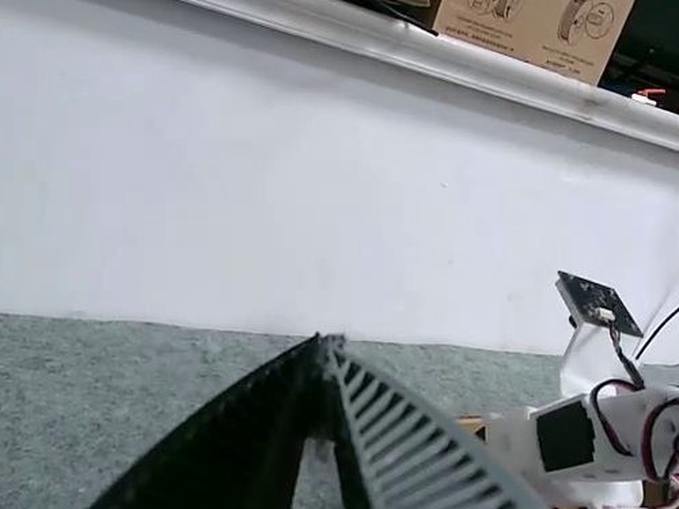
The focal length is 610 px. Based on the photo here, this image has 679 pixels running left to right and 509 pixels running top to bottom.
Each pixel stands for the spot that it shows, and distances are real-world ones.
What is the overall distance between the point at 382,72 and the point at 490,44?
0.281ft

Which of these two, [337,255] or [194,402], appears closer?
[194,402]

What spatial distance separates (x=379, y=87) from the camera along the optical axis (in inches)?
18.53

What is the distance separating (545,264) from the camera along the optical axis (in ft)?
1.984

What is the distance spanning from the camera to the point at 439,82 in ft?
1.601

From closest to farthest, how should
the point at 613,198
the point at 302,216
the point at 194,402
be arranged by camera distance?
the point at 194,402 < the point at 302,216 < the point at 613,198

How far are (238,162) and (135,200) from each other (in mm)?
78

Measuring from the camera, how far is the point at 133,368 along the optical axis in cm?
40.0

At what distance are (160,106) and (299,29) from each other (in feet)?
0.351

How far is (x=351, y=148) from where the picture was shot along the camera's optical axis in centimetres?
48.1

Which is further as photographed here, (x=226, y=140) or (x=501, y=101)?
(x=501, y=101)

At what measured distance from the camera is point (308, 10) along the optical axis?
410 millimetres

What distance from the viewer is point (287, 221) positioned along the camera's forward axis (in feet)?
1.589

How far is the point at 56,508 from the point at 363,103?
0.335 metres

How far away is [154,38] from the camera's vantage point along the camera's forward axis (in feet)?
1.310

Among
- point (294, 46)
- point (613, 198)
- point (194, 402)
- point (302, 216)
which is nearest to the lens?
point (194, 402)

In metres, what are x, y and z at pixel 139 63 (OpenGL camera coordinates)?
(-0.130, 0.124, -0.402)

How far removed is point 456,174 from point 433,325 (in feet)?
0.480

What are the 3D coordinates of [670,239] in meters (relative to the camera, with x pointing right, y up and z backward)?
(0.352, 0.016, -0.658)

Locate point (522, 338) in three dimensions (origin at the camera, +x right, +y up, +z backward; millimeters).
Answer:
(188, -87, -629)

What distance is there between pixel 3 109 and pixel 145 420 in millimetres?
211

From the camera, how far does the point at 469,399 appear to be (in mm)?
484

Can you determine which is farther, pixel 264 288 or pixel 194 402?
pixel 264 288
